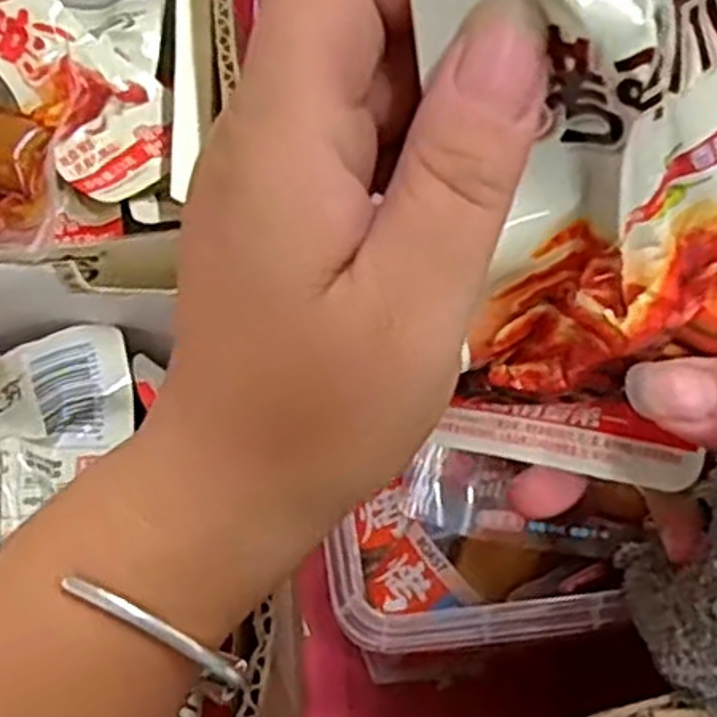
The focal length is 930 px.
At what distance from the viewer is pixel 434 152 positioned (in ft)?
0.49

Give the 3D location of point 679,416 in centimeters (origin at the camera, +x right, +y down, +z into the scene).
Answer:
(6.6, 1.2, 19.2)

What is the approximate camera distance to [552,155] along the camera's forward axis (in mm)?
170

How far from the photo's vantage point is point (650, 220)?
0.17 m

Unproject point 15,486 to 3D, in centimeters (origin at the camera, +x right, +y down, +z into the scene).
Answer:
(-10.9, 4.1, 29.6)

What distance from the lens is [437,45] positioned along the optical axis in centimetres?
15.4

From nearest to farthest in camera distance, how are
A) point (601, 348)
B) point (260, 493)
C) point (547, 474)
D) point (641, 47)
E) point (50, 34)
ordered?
point (641, 47) < point (260, 493) < point (601, 348) < point (547, 474) < point (50, 34)

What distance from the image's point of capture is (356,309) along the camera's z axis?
0.501 feet

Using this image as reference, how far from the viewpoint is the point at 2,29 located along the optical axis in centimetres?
37.2

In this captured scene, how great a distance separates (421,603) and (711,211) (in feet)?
0.65

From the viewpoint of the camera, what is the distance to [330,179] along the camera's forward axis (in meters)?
0.15

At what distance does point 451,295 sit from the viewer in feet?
0.51

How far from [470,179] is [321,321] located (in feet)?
0.11

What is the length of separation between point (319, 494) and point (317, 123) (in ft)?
0.21

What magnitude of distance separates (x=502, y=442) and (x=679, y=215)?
0.07 m

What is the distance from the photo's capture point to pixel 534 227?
175 mm

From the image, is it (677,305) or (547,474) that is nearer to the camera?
(677,305)

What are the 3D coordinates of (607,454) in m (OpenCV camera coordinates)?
(0.060, 0.023, 0.221)

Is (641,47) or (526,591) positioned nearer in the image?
(641,47)

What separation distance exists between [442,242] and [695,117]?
5.4cm

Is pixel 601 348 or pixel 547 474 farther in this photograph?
pixel 547 474

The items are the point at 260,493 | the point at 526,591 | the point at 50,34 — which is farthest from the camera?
the point at 50,34

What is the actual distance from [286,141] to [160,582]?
0.08 meters
